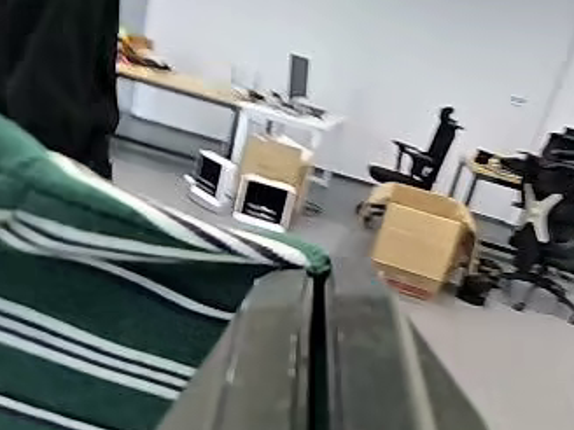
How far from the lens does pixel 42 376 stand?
4.40 inches

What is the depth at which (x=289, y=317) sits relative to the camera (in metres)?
0.07

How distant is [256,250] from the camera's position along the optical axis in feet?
0.34

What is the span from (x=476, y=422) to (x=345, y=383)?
1.5cm

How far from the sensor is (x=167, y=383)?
4.26 inches

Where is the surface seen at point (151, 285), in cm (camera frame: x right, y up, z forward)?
(-2.6, -1.4, 10.5)

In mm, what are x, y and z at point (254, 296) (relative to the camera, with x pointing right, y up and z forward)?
(-5, -12, 78)

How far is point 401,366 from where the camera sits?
60 millimetres

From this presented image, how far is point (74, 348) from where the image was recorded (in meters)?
0.11

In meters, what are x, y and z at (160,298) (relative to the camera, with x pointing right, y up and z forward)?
(-0.024, -0.016, 0.106)

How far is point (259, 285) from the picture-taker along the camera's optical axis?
8.1 cm

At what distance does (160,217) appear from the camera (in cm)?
10.4

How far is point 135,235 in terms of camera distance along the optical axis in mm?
104
